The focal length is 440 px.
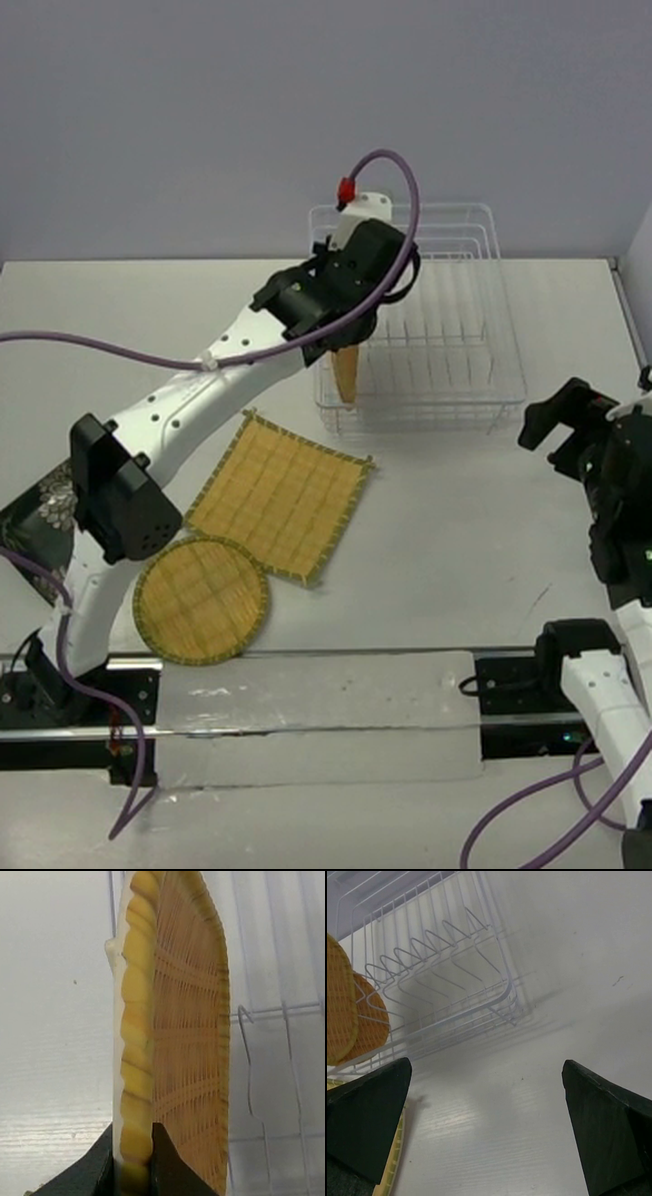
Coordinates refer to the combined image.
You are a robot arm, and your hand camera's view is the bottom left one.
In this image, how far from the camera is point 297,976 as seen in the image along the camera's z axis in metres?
0.400

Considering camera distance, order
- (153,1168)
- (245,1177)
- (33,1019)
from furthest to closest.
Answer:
(33,1019), (245,1177), (153,1168)

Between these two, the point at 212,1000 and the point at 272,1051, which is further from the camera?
the point at 272,1051

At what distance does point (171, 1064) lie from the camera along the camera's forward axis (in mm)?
180

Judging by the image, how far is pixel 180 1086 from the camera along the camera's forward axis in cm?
19.1

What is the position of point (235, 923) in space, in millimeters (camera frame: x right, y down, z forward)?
(68, -102, 422)

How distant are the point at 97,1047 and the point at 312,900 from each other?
24.2 cm

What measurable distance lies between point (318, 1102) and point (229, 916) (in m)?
0.191

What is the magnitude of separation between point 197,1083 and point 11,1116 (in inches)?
10.00

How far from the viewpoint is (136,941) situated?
0.394 feet

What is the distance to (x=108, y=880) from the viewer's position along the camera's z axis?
45.3 cm

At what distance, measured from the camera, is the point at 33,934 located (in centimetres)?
45.0

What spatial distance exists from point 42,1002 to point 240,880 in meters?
0.225

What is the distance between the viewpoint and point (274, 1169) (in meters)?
0.362

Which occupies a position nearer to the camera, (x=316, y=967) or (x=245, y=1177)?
(x=245, y=1177)

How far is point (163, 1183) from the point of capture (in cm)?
8.9

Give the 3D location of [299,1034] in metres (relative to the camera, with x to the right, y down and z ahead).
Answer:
(0.121, 0.001, 0.387)
